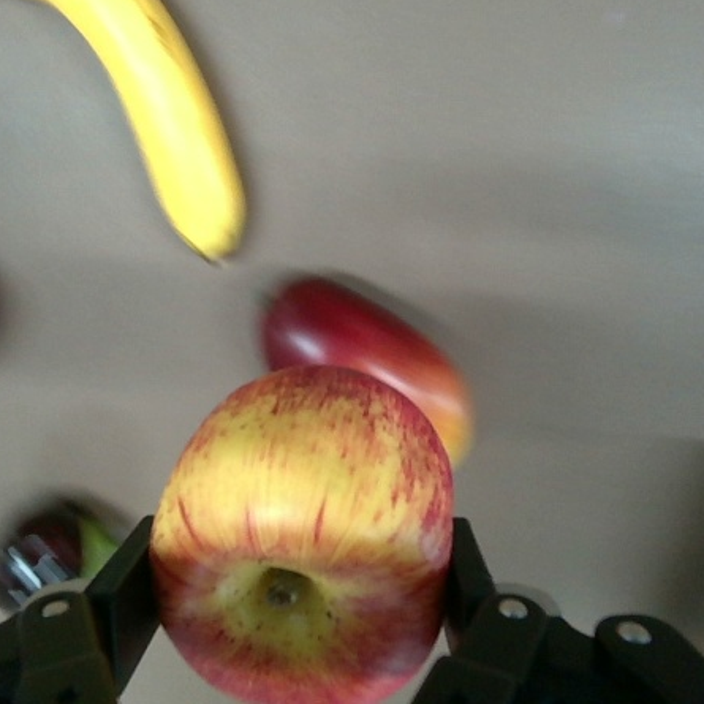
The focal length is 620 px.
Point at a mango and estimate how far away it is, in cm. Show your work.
Pixel: (375, 356)
Edges: (267, 306), (470, 412)
Size in the image = sqrt((470 - 267)^2 + (412 - 306)^2) = 229 px
True size ≈ 11.3 cm
Distance = focal length * true size / size in the image = 620 * 11.3 / 229 = 30.6 cm
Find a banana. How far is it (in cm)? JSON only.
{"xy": [154, 95], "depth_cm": 26.1}
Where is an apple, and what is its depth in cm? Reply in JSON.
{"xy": [304, 529], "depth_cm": 11.6}
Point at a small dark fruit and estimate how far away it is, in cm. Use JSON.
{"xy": [43, 546], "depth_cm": 32.3}
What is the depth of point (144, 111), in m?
0.264
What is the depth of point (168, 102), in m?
0.263
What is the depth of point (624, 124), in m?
0.296
